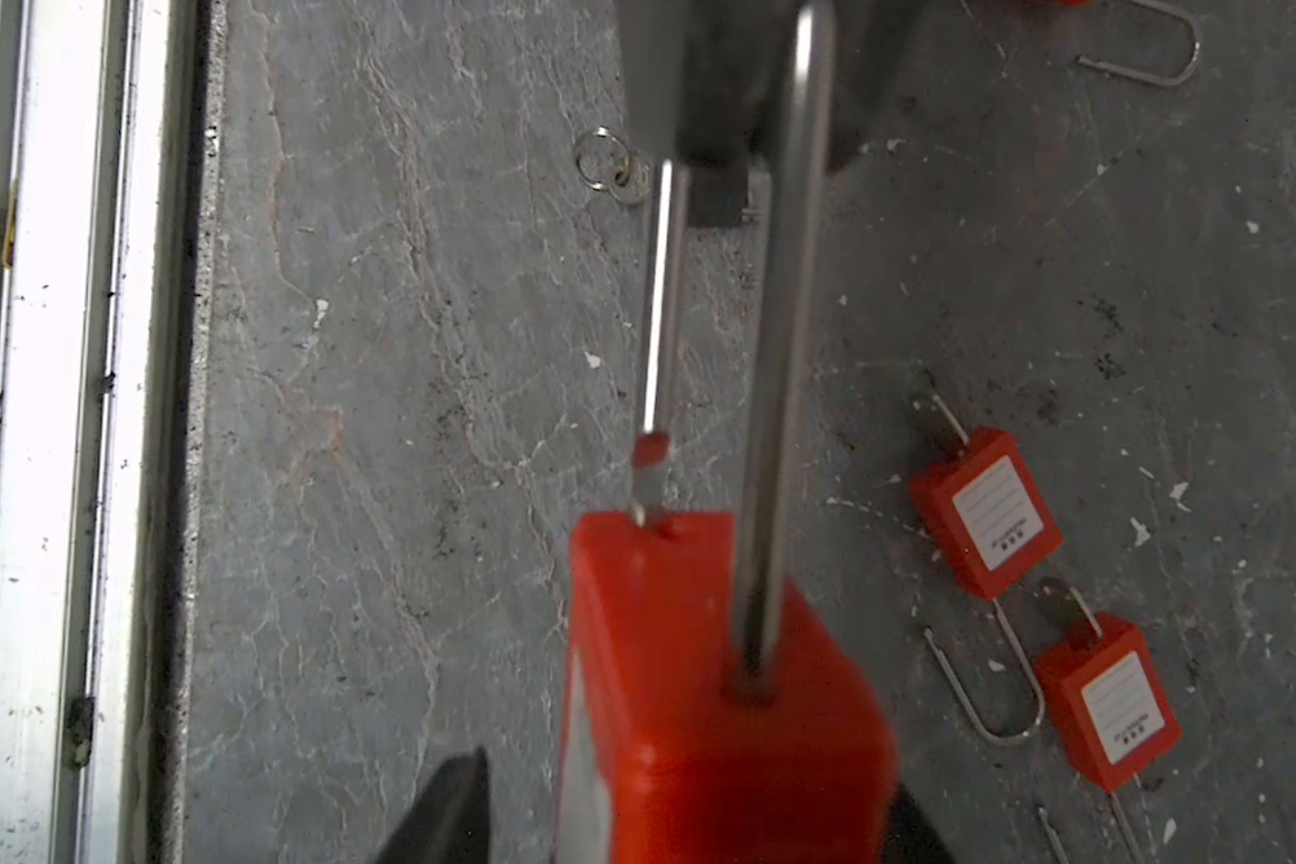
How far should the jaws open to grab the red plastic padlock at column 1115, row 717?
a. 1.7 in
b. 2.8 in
a. 1.7 in
